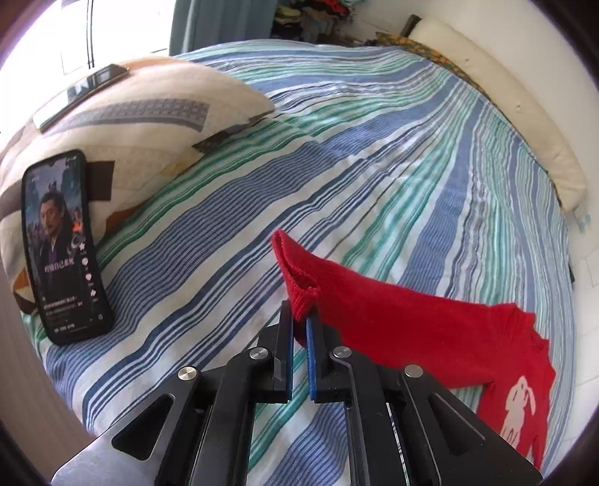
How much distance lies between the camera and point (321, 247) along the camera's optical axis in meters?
0.208

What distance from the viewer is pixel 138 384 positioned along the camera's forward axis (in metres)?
0.112

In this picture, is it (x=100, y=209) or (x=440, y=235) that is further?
(x=440, y=235)

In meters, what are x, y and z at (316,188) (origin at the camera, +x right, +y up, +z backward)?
(0.023, 0.064, -0.245)

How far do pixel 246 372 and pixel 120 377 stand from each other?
0.127 meters

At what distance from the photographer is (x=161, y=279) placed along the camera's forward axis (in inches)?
6.25

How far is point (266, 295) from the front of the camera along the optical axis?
174 mm

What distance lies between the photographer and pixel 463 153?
51.4cm

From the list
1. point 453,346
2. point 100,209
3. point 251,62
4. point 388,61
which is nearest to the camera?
point 100,209

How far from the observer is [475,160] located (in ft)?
1.797

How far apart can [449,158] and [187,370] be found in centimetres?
59.4

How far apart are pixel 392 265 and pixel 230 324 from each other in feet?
0.532

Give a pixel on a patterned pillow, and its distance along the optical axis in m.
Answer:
[142, 112], 0.157 m

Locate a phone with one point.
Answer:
(62,247)

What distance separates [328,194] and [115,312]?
0.769 ft

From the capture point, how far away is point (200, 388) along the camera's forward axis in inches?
2.43

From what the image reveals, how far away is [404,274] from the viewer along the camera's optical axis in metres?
0.217

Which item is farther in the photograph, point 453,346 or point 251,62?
point 251,62

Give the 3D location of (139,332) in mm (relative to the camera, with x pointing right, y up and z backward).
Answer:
(-113, -63, -133)
